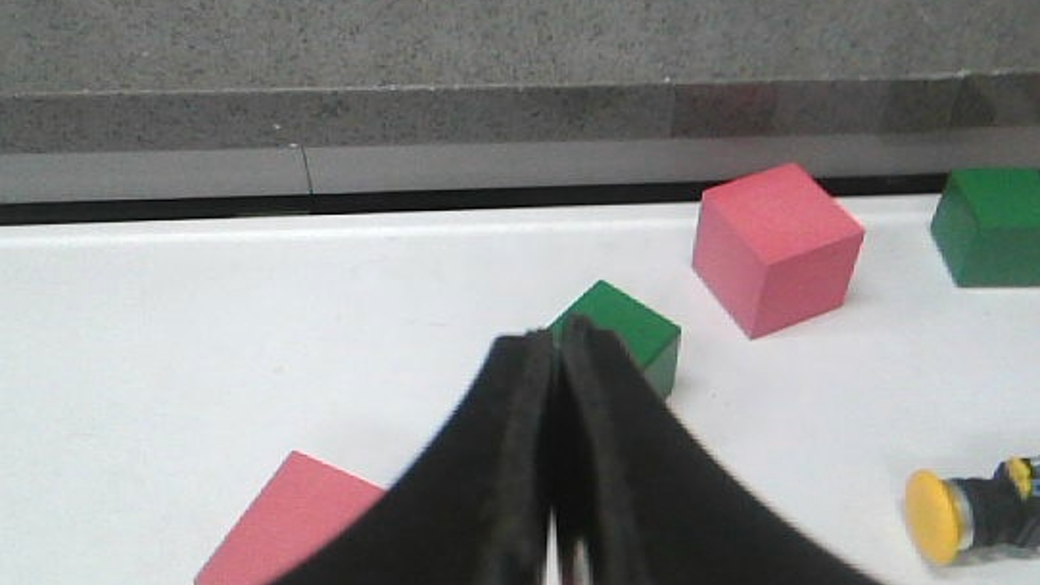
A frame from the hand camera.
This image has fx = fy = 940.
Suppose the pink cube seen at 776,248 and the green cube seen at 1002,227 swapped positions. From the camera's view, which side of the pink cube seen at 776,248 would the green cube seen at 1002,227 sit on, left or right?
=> left
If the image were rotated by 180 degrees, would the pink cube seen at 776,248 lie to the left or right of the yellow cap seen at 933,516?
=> right
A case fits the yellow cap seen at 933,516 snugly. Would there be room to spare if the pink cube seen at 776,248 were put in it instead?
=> no
